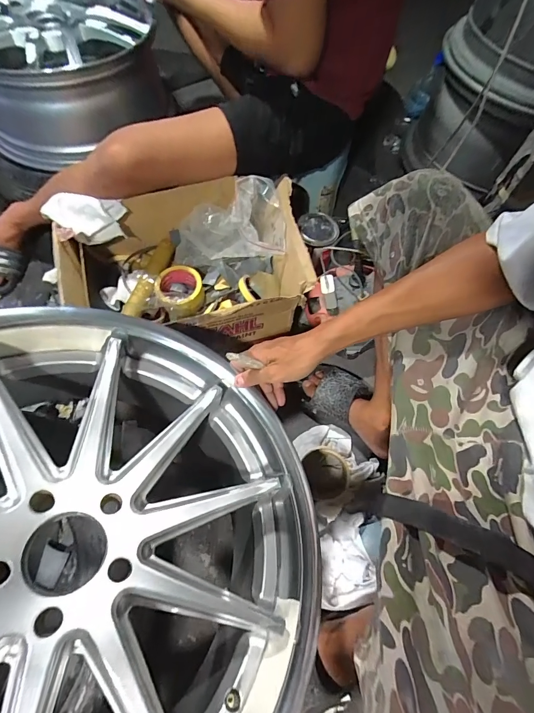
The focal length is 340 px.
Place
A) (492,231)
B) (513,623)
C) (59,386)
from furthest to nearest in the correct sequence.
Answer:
1. (59,386)
2. (492,231)
3. (513,623)

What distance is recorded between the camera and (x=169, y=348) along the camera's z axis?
0.480m

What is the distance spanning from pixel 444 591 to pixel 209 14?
919mm

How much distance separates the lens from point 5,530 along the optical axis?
327mm

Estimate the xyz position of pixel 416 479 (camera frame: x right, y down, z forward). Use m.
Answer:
(0.153, 0.126, 0.347)

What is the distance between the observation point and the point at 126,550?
14.03 inches

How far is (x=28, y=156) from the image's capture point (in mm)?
772

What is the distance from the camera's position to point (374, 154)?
1.126 meters

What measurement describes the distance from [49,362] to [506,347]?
576mm

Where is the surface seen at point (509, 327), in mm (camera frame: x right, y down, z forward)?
(293, -35, 410)

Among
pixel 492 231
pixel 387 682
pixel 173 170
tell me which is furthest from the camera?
pixel 173 170

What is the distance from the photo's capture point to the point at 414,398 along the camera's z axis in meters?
0.398

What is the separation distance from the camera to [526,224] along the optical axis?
1.002ft

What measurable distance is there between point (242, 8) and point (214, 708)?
0.970 m

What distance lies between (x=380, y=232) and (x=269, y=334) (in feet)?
0.949

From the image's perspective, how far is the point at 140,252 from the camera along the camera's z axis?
2.515ft

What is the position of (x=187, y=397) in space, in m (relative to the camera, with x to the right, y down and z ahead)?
(-0.117, 0.061, 0.503)

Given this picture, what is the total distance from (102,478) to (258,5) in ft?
2.459

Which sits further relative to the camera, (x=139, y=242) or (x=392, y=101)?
(x=392, y=101)

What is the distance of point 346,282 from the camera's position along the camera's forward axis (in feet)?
2.471

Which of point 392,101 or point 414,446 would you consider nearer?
point 414,446

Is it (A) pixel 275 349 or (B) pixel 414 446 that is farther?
(A) pixel 275 349

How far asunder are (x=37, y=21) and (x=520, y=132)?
99.1 centimetres
